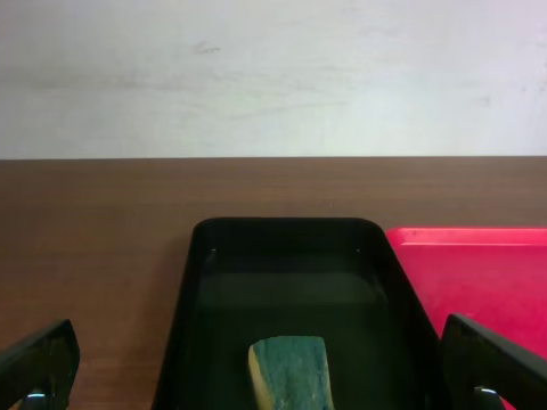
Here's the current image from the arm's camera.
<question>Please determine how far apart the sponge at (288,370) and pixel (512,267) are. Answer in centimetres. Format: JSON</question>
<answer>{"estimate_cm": 29.0}</answer>
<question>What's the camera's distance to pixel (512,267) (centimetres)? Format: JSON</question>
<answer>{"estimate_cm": 39.5}</answer>
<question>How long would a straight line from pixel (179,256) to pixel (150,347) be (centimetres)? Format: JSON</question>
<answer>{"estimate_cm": 11.6}</answer>
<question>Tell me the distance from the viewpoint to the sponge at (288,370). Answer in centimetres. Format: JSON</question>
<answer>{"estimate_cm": 24.2}</answer>
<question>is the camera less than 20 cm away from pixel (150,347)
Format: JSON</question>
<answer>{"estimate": false}</answer>
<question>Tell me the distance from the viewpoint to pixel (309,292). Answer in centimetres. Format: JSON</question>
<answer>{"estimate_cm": 34.6}</answer>
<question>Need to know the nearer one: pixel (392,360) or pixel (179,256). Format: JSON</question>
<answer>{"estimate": "pixel (392,360)"}</answer>
